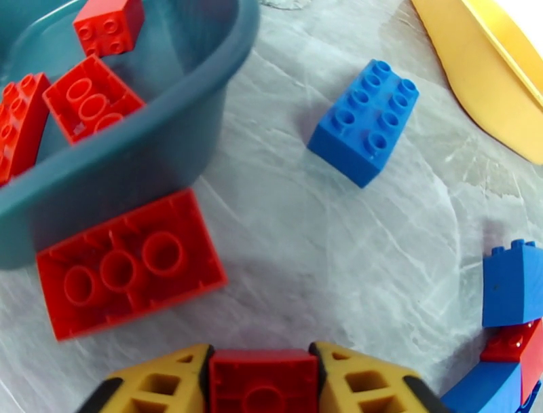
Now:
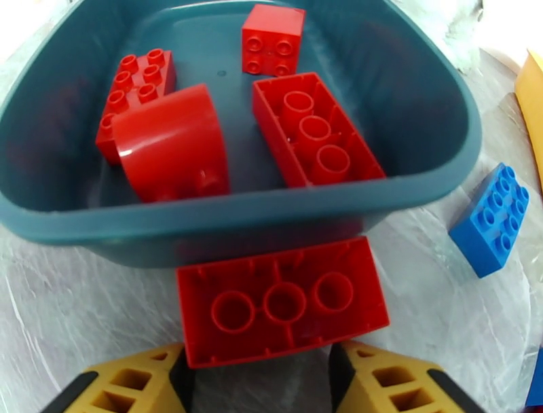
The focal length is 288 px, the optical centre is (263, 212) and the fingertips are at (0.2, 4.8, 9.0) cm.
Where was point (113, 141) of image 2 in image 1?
out of view
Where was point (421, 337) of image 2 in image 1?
[288, 267]
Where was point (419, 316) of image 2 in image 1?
[279, 244]
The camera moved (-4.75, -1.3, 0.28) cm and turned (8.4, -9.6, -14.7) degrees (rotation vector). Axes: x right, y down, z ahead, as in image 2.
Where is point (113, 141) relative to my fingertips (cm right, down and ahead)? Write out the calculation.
Match in image 1: out of view, so can't triangulate
Depth by eye ≈ 10.6 cm
Right of the camera ≈ -6.4 cm
Down from the camera ≈ -3.0 cm
Offset = (right, down, depth) - fingertips = (-6.4, -3.0, 10.6) - (0.2, 4.8, 9.0) = (-6.6, -7.8, 1.6) cm
Would the fingertips close on that exact spot? no
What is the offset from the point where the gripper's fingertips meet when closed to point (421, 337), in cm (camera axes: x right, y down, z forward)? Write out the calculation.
Match in image 1: (288, 267)
Lens distortion: too large to triangulate
Depth by eye ≈ 9.8 cm
Right of the camera ≈ 6.7 cm
Down from the camera ≈ 5.3 cm
Offset = (right, down, depth) - fingertips = (6.7, 5.3, 9.8) - (0.2, 4.8, 9.0) = (6.5, 0.5, 0.8) cm
Would the fingertips close on that exact spot? no
